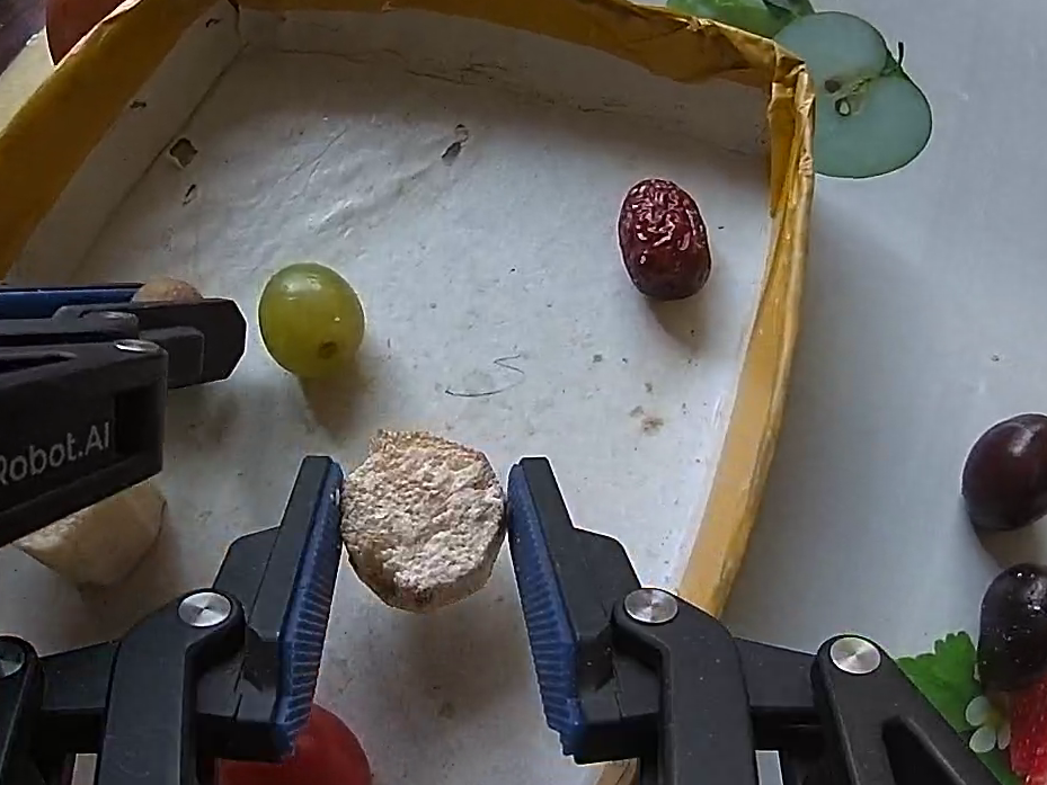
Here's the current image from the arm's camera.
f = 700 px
Scanning the photo from top to bottom, which of the green grape at pixel <311, 319> or the pale cut chunk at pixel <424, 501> would you reach first?
=> The green grape.
If you swept your eyes down from the top edge of the picture, which of the pale cut chunk or the green grape at pixel <311, 319> would you come to first?
=> The green grape.
